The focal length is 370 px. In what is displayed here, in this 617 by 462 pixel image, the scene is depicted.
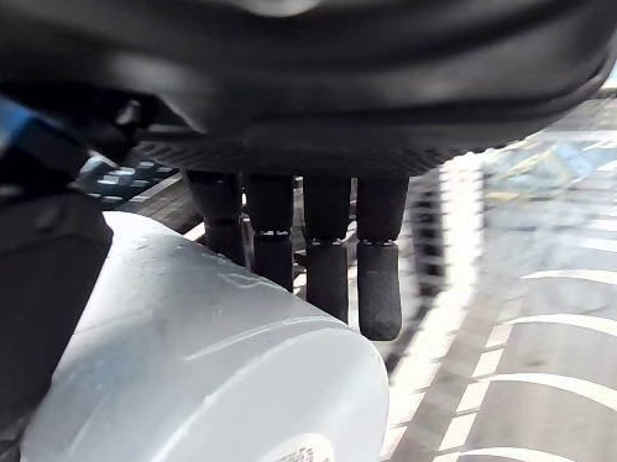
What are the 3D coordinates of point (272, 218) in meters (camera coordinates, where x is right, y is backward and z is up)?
(-0.013, -0.138, 0.005)

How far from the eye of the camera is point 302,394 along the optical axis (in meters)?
0.082

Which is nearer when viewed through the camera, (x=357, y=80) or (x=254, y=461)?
(x=357, y=80)

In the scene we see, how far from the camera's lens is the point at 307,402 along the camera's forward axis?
84 millimetres

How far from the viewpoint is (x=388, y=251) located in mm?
145

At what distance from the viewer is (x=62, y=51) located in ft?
0.159

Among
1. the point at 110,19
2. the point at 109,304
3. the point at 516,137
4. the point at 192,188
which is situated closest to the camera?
the point at 110,19

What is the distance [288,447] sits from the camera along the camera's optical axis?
82mm

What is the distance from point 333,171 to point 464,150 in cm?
2.9

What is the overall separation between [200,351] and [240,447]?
1.9cm

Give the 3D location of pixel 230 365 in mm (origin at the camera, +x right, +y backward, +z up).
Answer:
(-14, -68, -24)

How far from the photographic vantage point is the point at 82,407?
0.065 meters

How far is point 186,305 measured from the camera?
0.084m

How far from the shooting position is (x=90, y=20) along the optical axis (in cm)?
4.4

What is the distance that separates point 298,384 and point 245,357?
18mm

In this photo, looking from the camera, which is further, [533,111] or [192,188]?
[192,188]

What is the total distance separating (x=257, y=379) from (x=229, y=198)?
0.235 feet

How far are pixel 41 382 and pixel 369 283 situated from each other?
4.06 inches

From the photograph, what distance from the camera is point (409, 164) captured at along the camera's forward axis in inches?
3.13

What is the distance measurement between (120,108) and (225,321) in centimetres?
4.4

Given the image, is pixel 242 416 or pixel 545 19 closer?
pixel 545 19

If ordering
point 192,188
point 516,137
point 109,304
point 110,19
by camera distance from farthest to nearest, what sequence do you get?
point 192,188 → point 109,304 → point 516,137 → point 110,19

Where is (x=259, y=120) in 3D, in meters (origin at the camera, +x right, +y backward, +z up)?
(-0.008, -0.060, 0.018)
